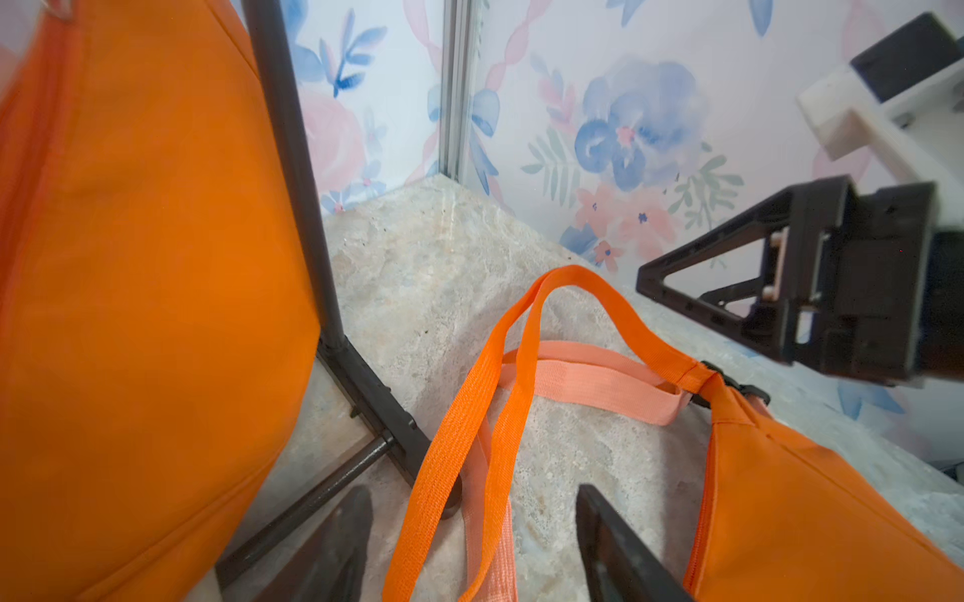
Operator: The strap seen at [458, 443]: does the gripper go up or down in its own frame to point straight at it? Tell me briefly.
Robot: Go down.
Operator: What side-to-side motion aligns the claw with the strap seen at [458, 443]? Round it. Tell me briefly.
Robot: Something like 1 centimetre to the left.
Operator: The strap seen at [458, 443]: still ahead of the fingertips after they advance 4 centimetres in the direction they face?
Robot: Yep
